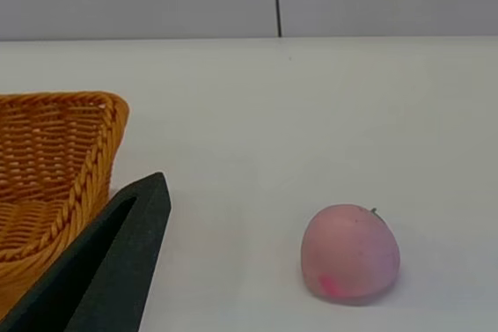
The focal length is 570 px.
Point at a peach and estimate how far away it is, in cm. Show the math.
Location: (350, 252)
Endpoints: (350, 204), (350, 305)
Span in pixels = 305 - 204 = 101 px
Physical span ~ 6.3 cm
Distance = focal length * physical span / span in pixels = 570 * 6.3 / 101 = 35.6 cm
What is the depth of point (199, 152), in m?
0.50
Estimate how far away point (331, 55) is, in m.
0.65
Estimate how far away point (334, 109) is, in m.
0.55
